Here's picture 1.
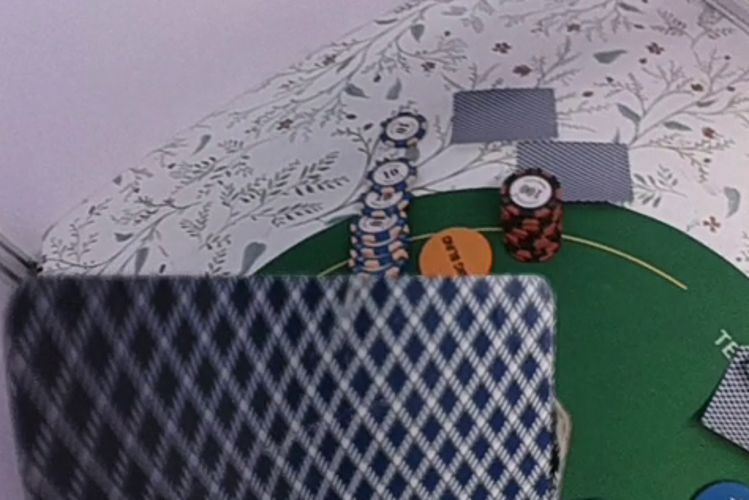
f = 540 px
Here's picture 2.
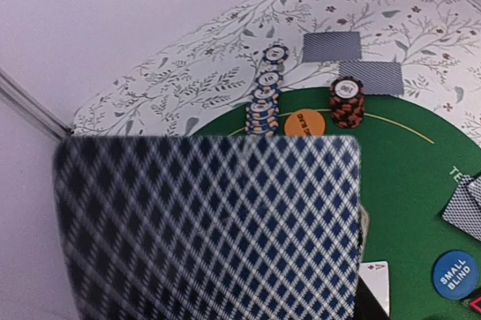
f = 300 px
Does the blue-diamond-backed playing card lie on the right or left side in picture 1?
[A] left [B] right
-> [B]
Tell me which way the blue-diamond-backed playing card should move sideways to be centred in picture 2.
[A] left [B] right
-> [A]
